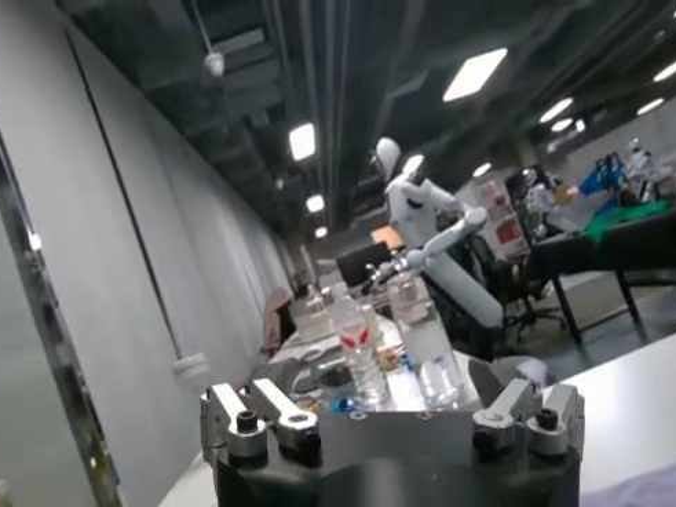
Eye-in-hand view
Q: Find the distance between pixel <227, 287> and the camera.
A. 16 ft
B. 23 ft
A: A. 16 ft
Q: So how much further back is pixel <653, 81> than pixel <79, 183>, then?
A. 76 ft
B. 27 ft
C. 16 ft
D. 45 ft
A: C. 16 ft
Q: Which sits further from the lens, pixel <368, 350> or pixel <665, 281>?
A. pixel <665, 281>
B. pixel <368, 350>
A: A. pixel <665, 281>
Q: Check whether the distance from the camera to pixel <488, 259> exceeds 6.2 ft.
A. No
B. Yes
A: B. Yes
Q: Along the viewing direction, how far away is pixel <160, 234>?
A. 48 ft
B. 18 ft
C. 30 ft
D. 11 ft
A: D. 11 ft
